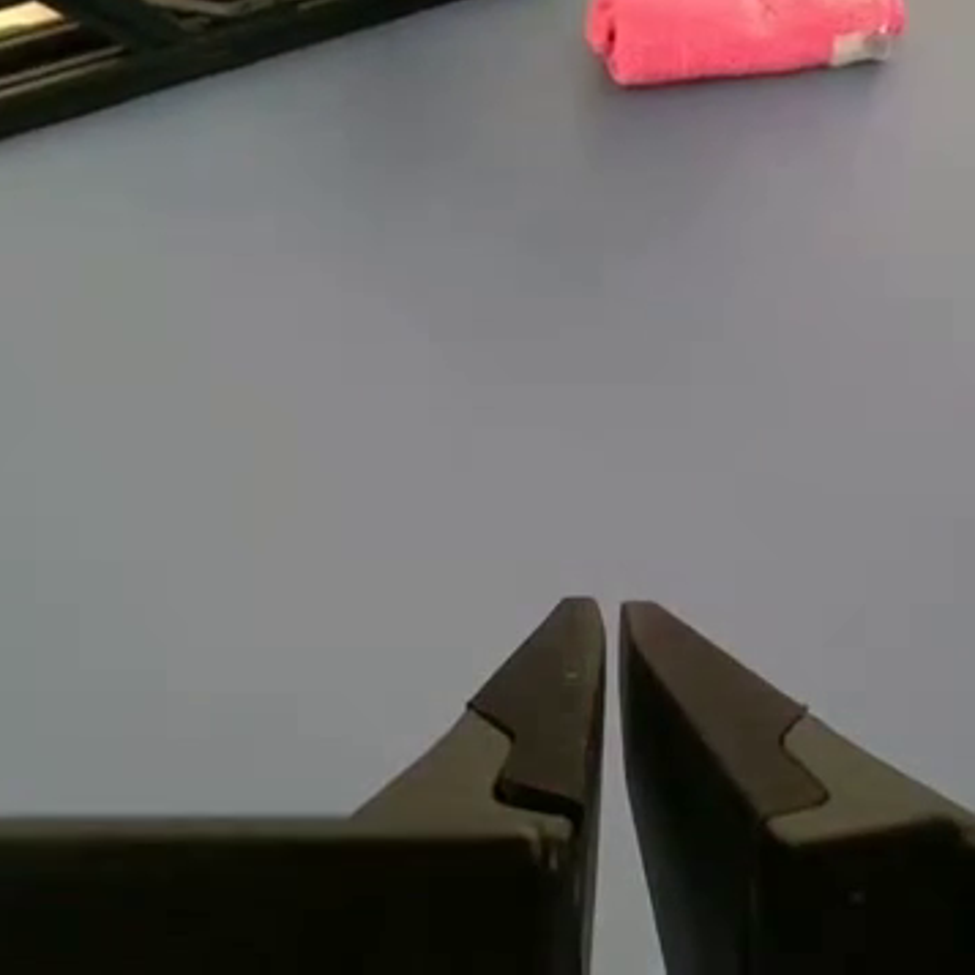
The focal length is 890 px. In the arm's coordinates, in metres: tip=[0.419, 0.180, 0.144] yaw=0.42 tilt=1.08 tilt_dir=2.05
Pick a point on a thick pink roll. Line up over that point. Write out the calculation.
Thick pink roll: at (768, 47)
Spot straight below the gripper: (625, 960)
Error right in the picture: about 0.105 m
Error up in the picture: about 0.414 m
Picture right, in the arm's axes = (cos(yaw), sin(yaw)) = (cos(0.42), sin(0.42)) = (0.913, 0.408)
Picture up, in the arm's axes = (-sin(yaw), cos(yaw)) = (-0.408, 0.913)
Move = error right * picture right + error up * picture up = 0.105 * (0.913, 0.408) + 0.414 * (-0.408, 0.913) = (-0.073, 0.421) m
Target = tip + move = (0.419, 0.180) + (-0.073, 0.421) = (0.346, 0.601) m
Distance to move = sqrt((-0.073)^2 + 0.421^2) = 0.427 m
Already lined up (within 0.02 m)? 0.427 >= 0.02, so no
